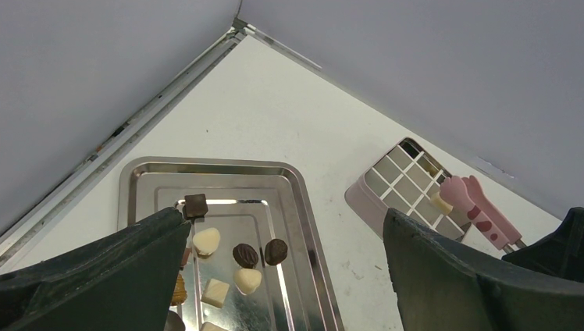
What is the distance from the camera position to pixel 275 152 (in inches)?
21.90

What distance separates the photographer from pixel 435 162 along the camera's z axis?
2.013 ft

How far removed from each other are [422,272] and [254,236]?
37.3cm

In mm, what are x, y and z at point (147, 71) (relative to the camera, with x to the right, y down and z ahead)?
(-219, -143, 516)

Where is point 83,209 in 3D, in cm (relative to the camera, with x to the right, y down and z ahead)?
(-24.9, 5.3, 39.9)

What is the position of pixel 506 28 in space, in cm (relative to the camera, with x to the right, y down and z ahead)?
(36.8, -23.5, 58.0)

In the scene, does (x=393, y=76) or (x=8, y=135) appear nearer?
(x=8, y=135)

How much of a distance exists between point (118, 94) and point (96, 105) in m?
0.043

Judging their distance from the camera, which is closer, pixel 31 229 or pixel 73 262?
pixel 73 262

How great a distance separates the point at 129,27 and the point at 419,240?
1.428 feet

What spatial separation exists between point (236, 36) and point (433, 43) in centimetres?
39.7

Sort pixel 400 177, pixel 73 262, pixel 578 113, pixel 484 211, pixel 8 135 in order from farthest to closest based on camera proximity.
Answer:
1. pixel 578 113
2. pixel 400 177
3. pixel 484 211
4. pixel 8 135
5. pixel 73 262

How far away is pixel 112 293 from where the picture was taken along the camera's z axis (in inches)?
3.54

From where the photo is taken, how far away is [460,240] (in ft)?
1.757

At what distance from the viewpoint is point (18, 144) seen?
0.342 metres

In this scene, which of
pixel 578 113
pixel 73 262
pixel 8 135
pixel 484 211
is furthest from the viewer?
pixel 578 113

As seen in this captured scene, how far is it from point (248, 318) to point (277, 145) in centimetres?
27.8

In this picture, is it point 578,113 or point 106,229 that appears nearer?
point 106,229

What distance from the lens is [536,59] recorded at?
0.594 meters

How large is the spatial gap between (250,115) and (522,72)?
50.3 centimetres

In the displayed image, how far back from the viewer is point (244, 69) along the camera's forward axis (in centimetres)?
64.9

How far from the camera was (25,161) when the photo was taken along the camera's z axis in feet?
1.196

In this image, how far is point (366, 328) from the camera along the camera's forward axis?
1.437 ft
